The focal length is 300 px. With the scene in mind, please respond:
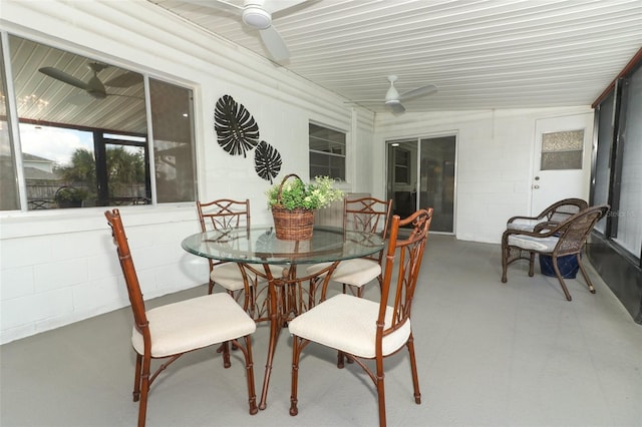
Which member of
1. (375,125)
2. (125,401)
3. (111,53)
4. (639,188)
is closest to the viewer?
(125,401)

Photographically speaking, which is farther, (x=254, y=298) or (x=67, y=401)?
(x=254, y=298)

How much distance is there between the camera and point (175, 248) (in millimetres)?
3117

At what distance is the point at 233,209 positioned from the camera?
366 cm

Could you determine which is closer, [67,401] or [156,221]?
[67,401]

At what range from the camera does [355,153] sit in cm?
616

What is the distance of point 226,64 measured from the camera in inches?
136

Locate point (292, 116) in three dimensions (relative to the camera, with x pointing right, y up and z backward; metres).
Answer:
(-0.43, 1.46, -4.50)

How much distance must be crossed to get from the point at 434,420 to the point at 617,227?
364 cm

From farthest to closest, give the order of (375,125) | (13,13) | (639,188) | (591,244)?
(375,125)
(591,244)
(639,188)
(13,13)

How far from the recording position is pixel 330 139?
5.65 metres

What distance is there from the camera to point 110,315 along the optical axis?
8.46 ft

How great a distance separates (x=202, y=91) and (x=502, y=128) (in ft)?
16.8

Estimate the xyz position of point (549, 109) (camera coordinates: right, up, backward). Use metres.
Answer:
(3.87, 1.76, -5.05)

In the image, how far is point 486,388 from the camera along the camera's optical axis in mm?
1640

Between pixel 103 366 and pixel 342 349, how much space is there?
5.22 feet

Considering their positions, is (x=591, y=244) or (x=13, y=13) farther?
(x=591, y=244)

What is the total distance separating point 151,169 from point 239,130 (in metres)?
1.12

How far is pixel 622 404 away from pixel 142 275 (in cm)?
353

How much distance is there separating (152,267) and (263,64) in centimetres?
281

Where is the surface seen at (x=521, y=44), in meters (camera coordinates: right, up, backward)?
(2.06, 1.74, -3.07)

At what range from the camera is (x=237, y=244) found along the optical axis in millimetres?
1864

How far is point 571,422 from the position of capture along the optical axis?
139 cm
